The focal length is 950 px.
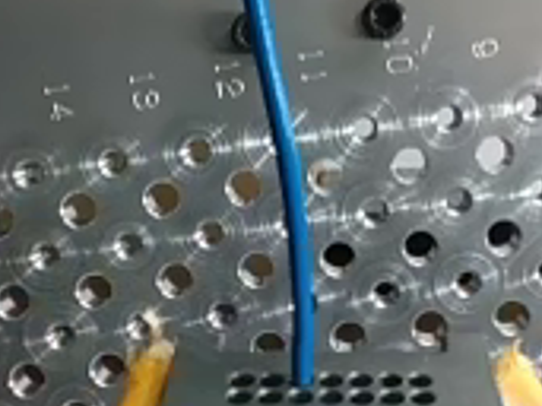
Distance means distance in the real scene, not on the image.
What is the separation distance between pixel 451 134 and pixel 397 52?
0.075 ft

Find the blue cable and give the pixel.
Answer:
(277, 137)

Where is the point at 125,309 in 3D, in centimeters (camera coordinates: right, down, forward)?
(-3.5, 2.6, 23.3)

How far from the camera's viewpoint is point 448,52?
8.69 inches

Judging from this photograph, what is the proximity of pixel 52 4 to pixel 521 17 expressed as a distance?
0.353ft

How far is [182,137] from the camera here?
0.745 ft

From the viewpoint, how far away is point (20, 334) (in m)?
0.235

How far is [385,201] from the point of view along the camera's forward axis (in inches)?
8.90

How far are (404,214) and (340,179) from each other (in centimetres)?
1.7

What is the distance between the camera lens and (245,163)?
8.94 inches

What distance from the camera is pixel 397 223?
227 mm

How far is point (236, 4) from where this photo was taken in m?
0.222

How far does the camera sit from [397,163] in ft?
0.738

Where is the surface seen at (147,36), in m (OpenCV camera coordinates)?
(-0.028, -0.038, 0.224)

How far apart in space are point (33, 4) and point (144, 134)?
0.038 meters
